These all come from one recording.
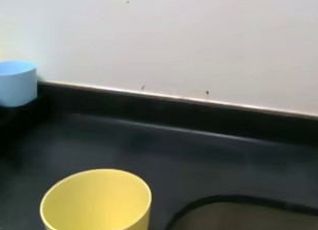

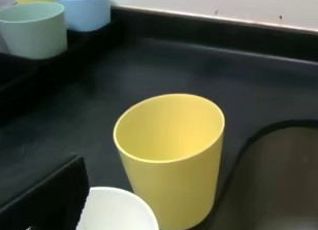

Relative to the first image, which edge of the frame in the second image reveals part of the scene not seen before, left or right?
Left
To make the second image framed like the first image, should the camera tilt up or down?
Up
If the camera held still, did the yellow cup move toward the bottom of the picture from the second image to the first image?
Yes
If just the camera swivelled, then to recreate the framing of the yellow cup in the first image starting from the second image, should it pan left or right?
Right
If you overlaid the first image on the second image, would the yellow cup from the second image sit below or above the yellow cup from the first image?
Above
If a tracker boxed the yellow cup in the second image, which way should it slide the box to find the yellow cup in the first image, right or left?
Left
